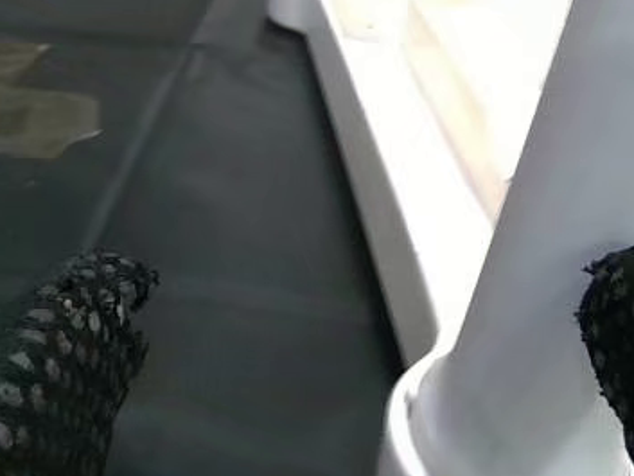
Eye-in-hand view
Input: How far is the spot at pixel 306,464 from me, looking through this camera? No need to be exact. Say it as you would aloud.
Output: nineteen centimetres
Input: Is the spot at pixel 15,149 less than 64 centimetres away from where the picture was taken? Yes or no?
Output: yes
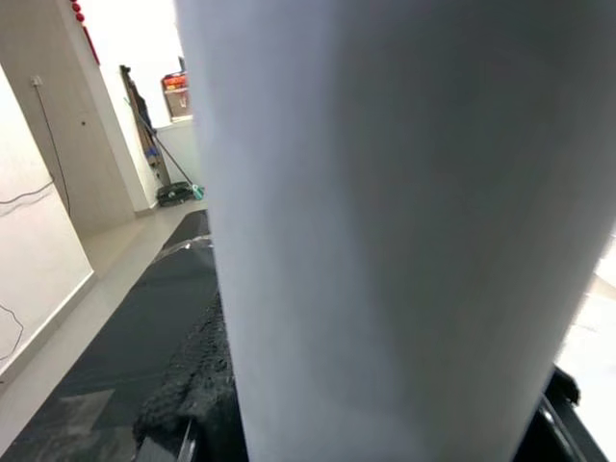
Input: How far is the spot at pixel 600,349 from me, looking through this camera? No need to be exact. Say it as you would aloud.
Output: thirty-one centimetres
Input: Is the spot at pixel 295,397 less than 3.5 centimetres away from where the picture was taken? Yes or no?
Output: no
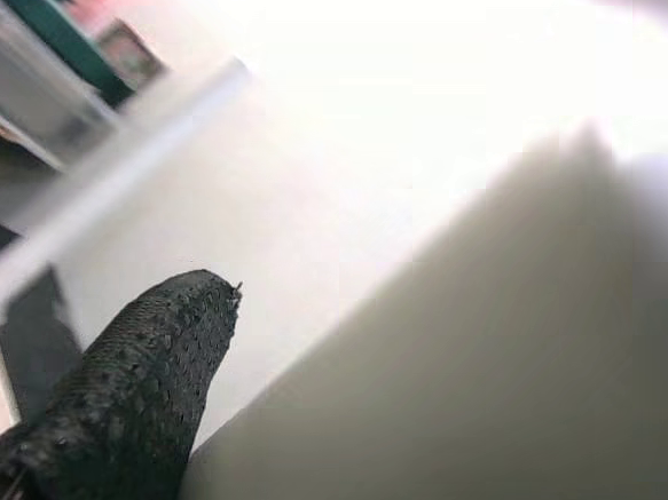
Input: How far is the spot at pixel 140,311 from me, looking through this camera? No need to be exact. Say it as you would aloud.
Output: eight centimetres
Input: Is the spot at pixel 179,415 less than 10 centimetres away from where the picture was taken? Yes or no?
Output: yes
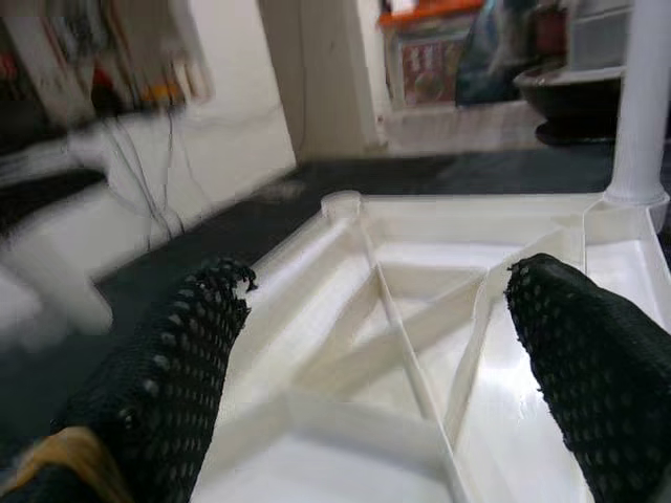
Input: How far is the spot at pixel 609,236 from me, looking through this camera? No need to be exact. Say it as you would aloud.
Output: thirty-eight centimetres
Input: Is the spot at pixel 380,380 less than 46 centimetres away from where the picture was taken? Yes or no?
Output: yes
